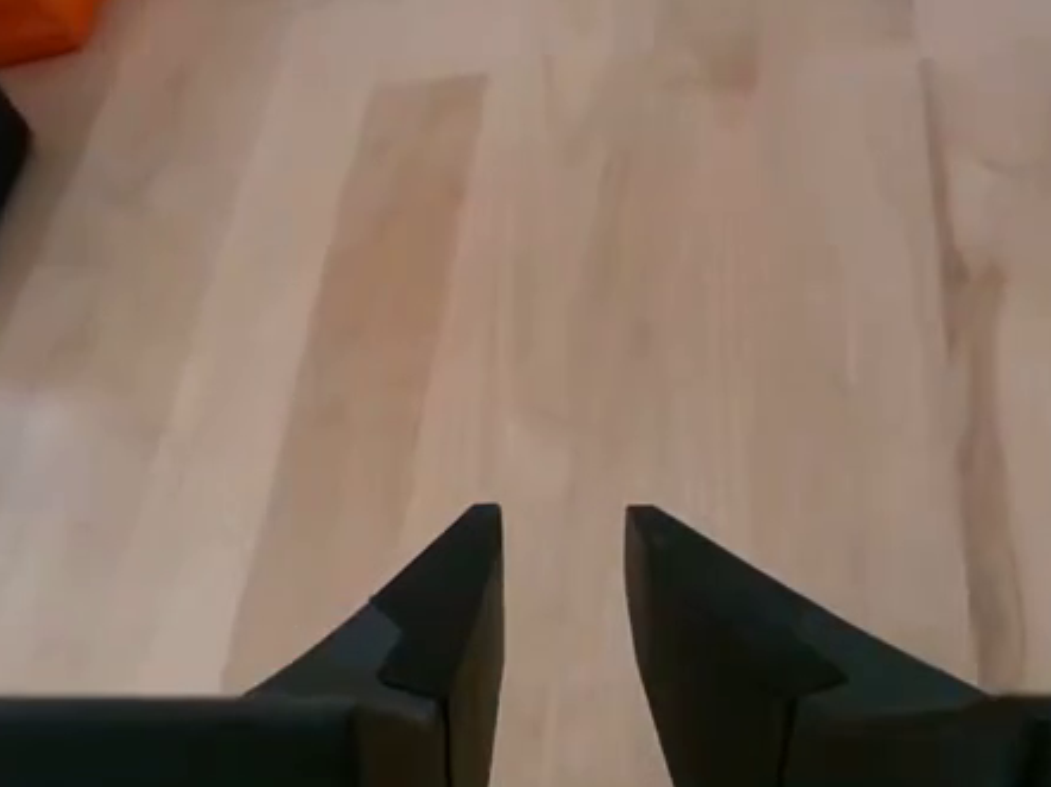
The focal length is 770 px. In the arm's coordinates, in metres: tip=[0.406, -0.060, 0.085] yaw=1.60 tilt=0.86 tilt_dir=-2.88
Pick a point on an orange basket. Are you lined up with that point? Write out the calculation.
Orange basket: at (32, 15)
Going straight down, the gripper lands at: (632, 662)
Error right in the image ~ -0.245 m
Error up in the image ~ 0.294 m
Image right, in the arm's axes = (cos(yaw), sin(yaw)) = (cos(1.60), sin(1.60)) = (-0.029, 1.000)
Image up, in the arm's axes = (-sin(yaw), cos(yaw)) = (-1.000, -0.029)
Move = error right * image right + error up * image up = -0.245 * (-0.029, 1.000) + 0.294 * (-1.000, -0.029) = (-0.287, -0.254) m
Goal = tip + move = (0.406, -0.060) + (-0.287, -0.254) = (0.119, -0.314) m
Length of the move = sqrt((-0.287)**2 + (-0.254)**2) = 0.383 m
Lined up (within 0.02 m)? 0.383 >= 0.02, so no
